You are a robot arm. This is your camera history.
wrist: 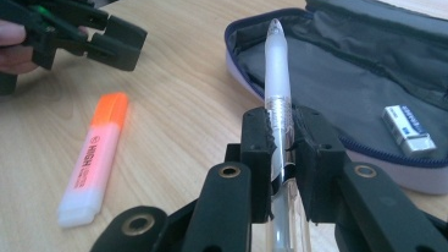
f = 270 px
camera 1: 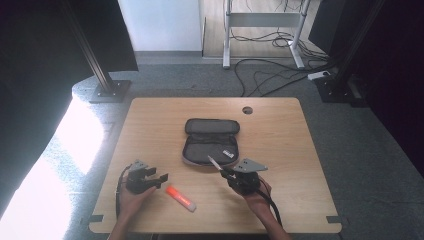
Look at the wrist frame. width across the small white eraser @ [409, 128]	2.1 centimetres
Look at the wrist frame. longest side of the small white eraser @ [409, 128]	4.3 centimetres
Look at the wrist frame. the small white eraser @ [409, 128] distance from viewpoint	18.9 centimetres
